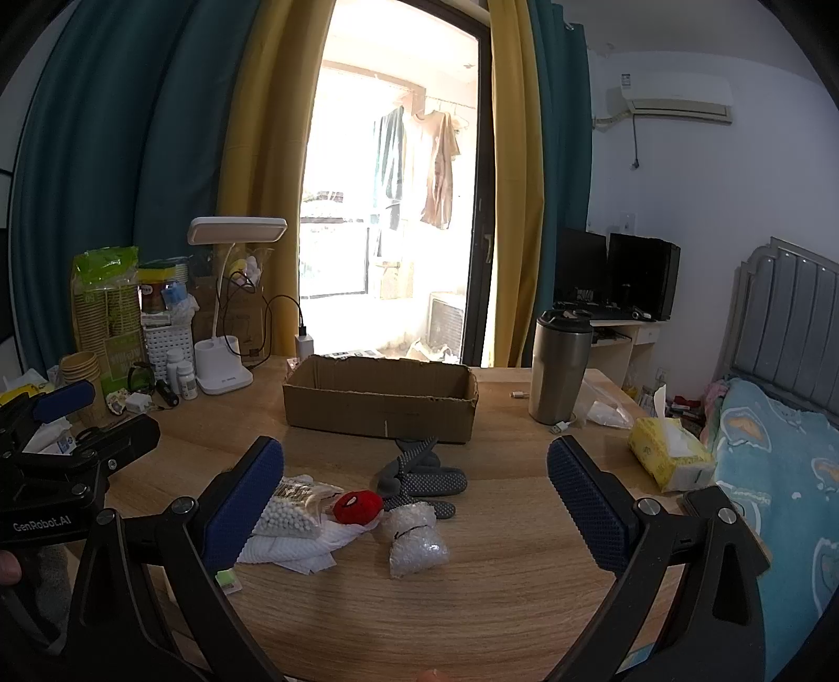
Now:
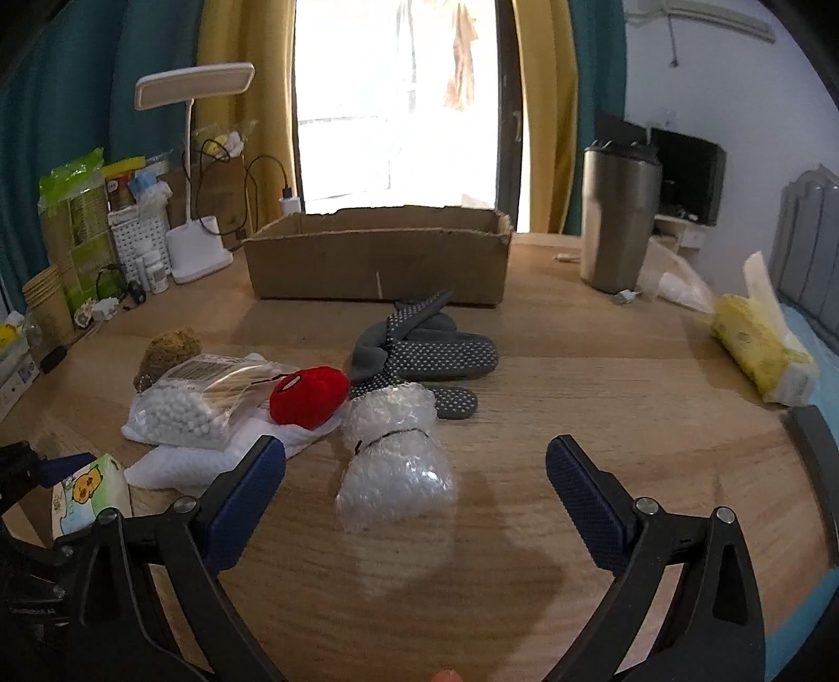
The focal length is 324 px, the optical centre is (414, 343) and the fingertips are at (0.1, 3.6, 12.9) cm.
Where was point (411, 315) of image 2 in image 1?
[413, 457]
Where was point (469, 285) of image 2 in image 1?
[448, 432]
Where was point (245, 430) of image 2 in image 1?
[326, 528]
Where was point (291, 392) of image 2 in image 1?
[352, 507]
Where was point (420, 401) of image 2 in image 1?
[428, 512]
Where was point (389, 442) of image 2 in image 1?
[415, 532]
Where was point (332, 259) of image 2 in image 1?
[353, 409]
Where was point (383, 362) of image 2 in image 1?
[399, 487]
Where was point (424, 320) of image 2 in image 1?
[421, 460]
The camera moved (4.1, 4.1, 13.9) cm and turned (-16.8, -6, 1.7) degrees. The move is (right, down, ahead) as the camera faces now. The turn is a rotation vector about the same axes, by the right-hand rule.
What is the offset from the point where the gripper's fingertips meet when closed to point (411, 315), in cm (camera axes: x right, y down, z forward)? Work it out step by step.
Match in image 1: (413, 457)
Lens distortion: too large to triangulate
Depth ≈ 22.7 cm
Right of the camera = (x - centre x) × depth / focal length = (411 - 414) × 22.7 / 324 = -0.2 cm
Down from the camera = (y - centre y) × depth / focal length = (315 - 343) × 22.7 / 324 = -2.0 cm
Offset = (right, down, depth) - fingertips = (-0.2, -2.0, 22.7) - (0.1, 3.6, 12.9) = (-0.3, -5.6, 9.8) cm
Is that point where the fingertips would close? no
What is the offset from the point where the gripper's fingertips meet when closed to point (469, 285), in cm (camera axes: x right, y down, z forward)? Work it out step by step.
Match in image 1: (448, 432)
Lens distortion: too large to triangulate
Depth ≈ 27.4 cm
Right of the camera = (x - centre x) × depth / focal length = (469 - 414) × 27.4 / 324 = 4.7 cm
Down from the camera = (y - centre y) × depth / focal length = (285 - 343) × 27.4 / 324 = -4.9 cm
Offset = (right, down, depth) - fingertips = (4.7, -4.9, 27.4) - (0.1, 3.6, 12.9) = (4.6, -8.5, 14.5) cm
Is that point where the fingertips would close? no
